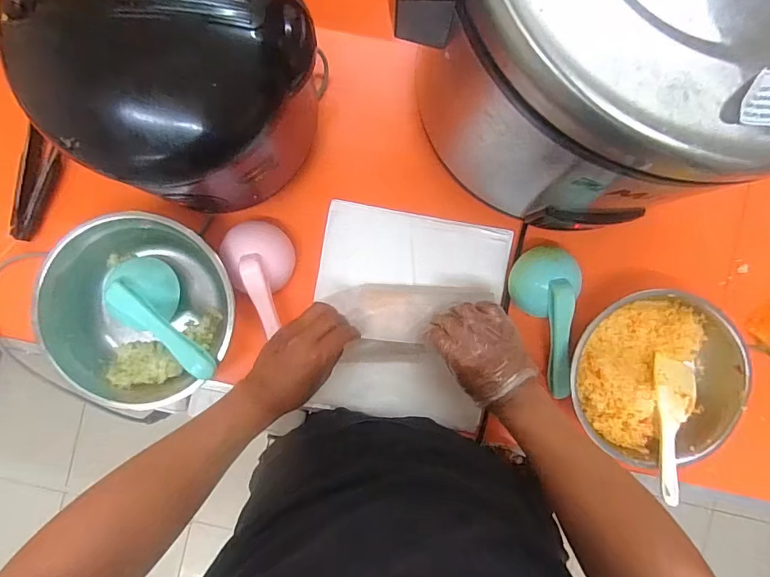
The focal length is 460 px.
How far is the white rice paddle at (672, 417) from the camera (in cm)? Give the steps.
Edge pixels: (665, 355), (674, 507)
Physical size ≈ 19.6 cm
Size in the image = √((674 − 665)² + (507 − 355)²) = 152 px
Depth = focal length × physical size / size in the image = 460 × 19.6 / 152 = 59.3 cm
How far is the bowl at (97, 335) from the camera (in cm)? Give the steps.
Edge pixels: (33, 311), (235, 311)
Physical size ≈ 25.9 cm
Size in the image = 235 − 33 = 202 px
Depth = focal length × physical size / size in the image = 460 × 25.9 / 202 = 59.0 cm
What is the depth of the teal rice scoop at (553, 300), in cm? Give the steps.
Edge pixels: (569, 252), (553, 396)
Physical size ≈ 18.9 cm
Size in the image = √((569 − 553)² + (396 − 252)²) = 145 px
Depth = focal length × physical size / size in the image = 460 × 18.9 / 145 = 60.0 cm
